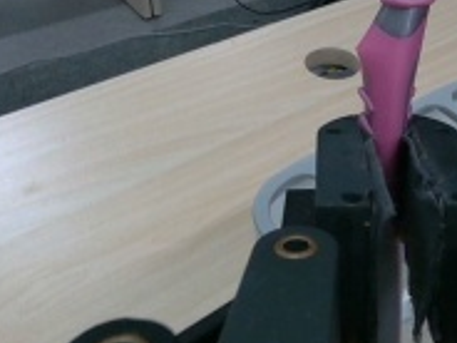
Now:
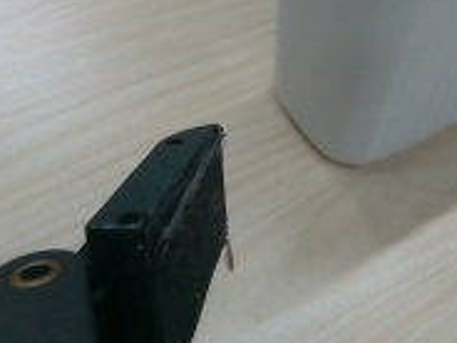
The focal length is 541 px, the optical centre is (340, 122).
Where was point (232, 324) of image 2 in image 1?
out of view
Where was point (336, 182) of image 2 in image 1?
out of view
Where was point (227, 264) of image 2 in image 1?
out of view
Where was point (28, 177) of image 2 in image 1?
out of view
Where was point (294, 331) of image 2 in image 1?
out of view
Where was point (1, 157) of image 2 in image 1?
out of view
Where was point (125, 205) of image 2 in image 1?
on the gripper
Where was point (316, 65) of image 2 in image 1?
out of view
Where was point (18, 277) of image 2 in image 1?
on the gripper
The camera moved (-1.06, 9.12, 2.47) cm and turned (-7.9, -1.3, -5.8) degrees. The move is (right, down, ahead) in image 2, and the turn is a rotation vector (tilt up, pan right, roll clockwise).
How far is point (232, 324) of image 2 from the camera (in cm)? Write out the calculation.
Match in image 1: out of view, so can't triangulate
Depth by eye ~ 18.7 cm
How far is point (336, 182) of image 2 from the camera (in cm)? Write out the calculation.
Match in image 1: out of view, so can't triangulate
Depth by eye ~ 23.4 cm
